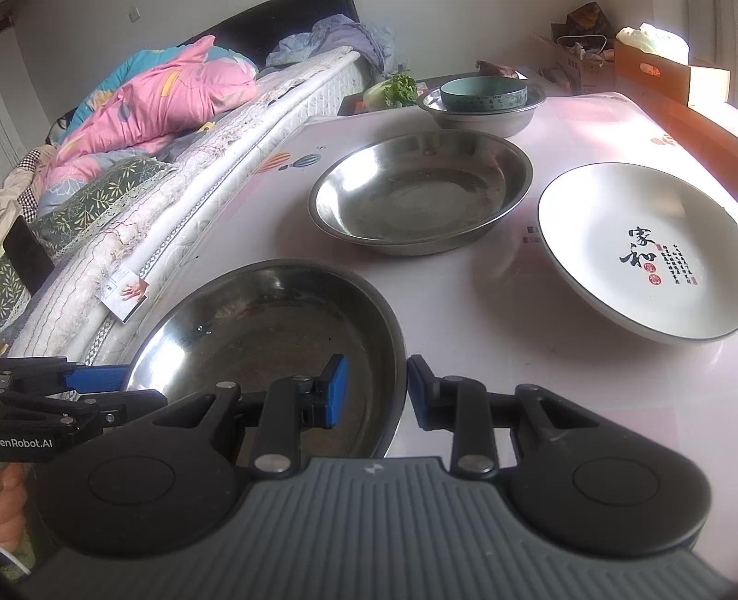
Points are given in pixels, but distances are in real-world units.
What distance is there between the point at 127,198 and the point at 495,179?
1.755 feet

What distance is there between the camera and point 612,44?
993mm

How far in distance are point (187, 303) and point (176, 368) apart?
0.044 meters

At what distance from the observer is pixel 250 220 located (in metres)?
0.378

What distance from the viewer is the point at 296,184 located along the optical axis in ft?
1.358

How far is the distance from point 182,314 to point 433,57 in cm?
189.6

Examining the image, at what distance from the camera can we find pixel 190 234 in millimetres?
501

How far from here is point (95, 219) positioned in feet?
1.367

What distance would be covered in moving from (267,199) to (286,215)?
62 mm

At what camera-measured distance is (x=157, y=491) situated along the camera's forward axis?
0.136 feet

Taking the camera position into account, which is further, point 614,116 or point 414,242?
point 614,116

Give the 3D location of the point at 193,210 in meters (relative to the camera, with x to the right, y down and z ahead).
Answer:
(-0.301, -0.122, 0.515)

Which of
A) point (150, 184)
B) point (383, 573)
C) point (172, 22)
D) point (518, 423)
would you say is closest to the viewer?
point (383, 573)

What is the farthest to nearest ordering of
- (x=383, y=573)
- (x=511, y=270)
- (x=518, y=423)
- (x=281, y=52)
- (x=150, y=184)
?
(x=281, y=52) > (x=150, y=184) > (x=511, y=270) > (x=518, y=423) > (x=383, y=573)

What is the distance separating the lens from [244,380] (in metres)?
0.186

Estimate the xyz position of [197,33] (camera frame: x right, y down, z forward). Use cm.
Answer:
(-110.3, -156.7, 153.5)

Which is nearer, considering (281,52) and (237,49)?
(281,52)

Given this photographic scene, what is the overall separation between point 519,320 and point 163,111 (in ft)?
2.969

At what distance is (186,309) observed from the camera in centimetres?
20.6

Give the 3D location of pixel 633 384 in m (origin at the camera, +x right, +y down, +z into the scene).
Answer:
(0.146, 0.057, 0.147)

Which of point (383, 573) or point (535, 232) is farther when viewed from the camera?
point (535, 232)

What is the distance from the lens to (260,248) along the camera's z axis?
1.084ft

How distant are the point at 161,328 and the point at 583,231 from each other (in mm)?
306
